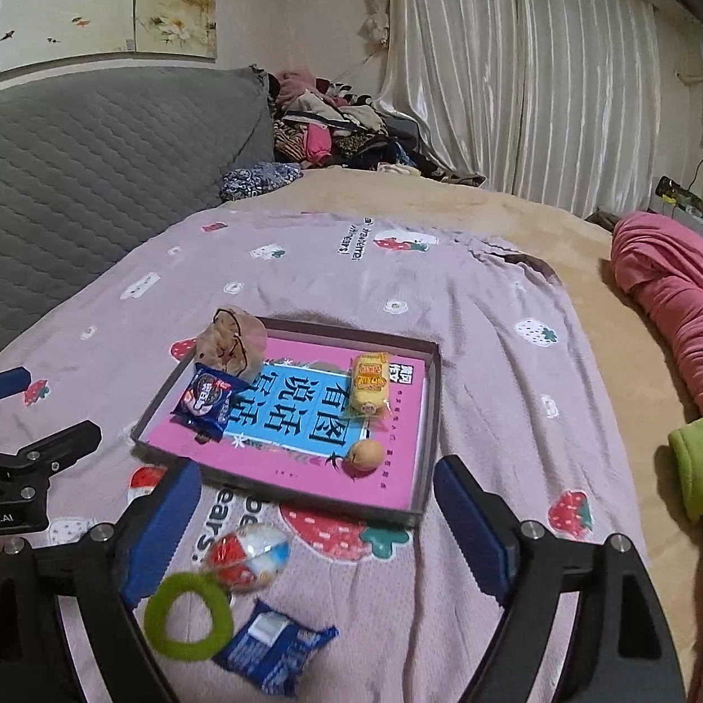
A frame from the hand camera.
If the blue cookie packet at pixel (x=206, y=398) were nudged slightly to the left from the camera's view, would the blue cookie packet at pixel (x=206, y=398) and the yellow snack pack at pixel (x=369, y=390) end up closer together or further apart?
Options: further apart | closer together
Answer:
further apart
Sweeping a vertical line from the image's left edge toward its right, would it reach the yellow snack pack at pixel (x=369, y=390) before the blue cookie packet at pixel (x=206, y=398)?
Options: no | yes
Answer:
no
